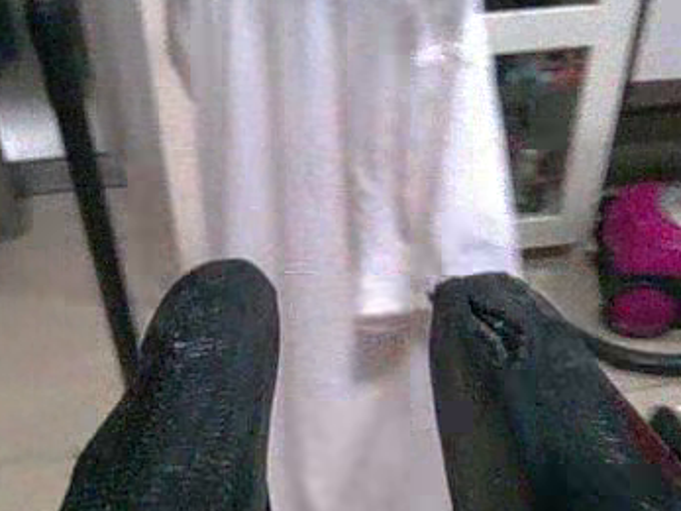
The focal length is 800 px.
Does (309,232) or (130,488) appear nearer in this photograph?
(130,488)

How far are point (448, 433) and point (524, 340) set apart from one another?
0.016m

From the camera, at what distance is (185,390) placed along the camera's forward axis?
2.75 inches

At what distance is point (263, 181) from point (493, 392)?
1.637 ft

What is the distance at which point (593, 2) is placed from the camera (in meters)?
1.161

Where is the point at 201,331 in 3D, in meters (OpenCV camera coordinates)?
(-0.014, 0.007, 0.078)

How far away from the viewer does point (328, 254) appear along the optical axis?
0.559m

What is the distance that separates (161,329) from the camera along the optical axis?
0.261 ft

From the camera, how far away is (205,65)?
568 millimetres

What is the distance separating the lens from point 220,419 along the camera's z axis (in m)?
0.068

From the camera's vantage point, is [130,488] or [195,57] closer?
[130,488]

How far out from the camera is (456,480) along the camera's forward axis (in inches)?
3.34

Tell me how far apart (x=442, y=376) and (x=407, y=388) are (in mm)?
511

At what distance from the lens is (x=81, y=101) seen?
1.787 feet

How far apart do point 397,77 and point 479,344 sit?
0.417 meters

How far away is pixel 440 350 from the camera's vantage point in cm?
9.3

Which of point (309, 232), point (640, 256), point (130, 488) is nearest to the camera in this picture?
point (130, 488)

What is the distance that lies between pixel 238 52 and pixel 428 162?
0.152 meters

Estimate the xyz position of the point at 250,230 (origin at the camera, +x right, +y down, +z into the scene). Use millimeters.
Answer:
(-66, -18, 583)

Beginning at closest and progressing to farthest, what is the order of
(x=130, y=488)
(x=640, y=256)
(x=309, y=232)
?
(x=130, y=488) < (x=309, y=232) < (x=640, y=256)

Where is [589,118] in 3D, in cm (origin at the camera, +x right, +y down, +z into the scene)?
(38.9, -21.4, 127.9)

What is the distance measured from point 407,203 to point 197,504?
1.502 ft
